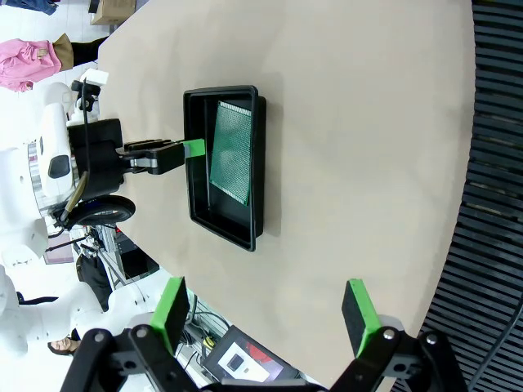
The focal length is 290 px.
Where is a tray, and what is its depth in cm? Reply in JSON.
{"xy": [261, 163], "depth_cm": 32.4}
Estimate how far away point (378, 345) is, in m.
0.083
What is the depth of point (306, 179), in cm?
29.7
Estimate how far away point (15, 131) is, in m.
2.179
